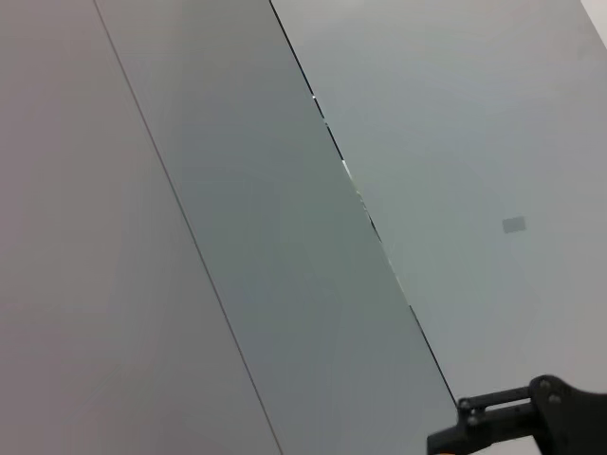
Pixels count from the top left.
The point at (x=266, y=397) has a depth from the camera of 59.5 centimeters.
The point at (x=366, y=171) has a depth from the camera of 91.9 centimeters.
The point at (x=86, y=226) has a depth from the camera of 49.6 centimeters.
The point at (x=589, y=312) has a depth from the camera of 80.9 centimeters.
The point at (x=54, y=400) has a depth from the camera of 42.6 centimeters.
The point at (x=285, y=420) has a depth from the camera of 60.3 centimeters.
